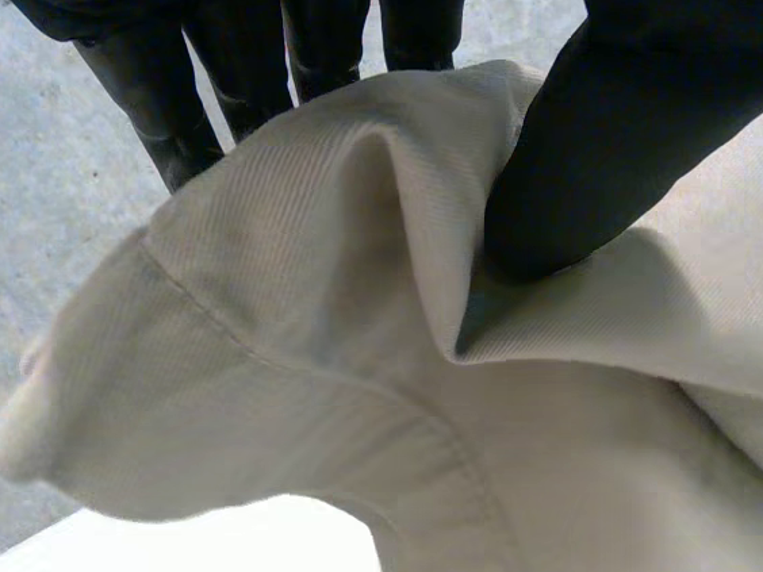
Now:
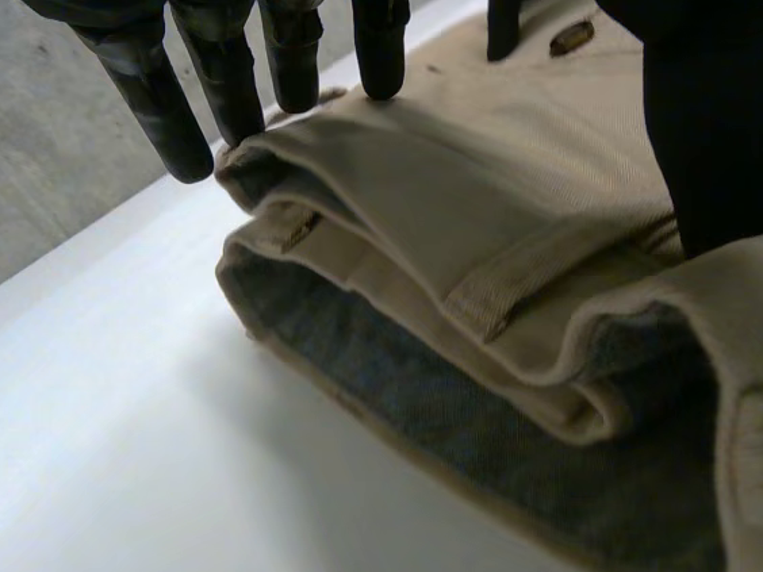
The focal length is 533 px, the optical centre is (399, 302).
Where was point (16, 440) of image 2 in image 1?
[365, 565]
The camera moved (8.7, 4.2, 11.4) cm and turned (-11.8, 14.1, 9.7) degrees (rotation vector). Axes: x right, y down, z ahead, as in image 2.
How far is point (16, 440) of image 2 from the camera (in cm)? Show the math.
In image 1: (365, 565)
Lens distortion: small
With the camera's turn undone = (365, 565) rotated by (11.8, -14.1, -9.7) degrees = (272, 459)
Parallax in x = 272 − 16 = 256 px
Pixels from centre = 272 − 399 = -127 px
Depth = (focal length × move right − pixels from centre × move ahead) ÷ parallax = (533 × 8.7 − (-127) × 11.4) ÷ 256 = (4637.1 − (-1447.8)) ÷ 256 = 6084.9 ÷ 256 = 23.8 cm
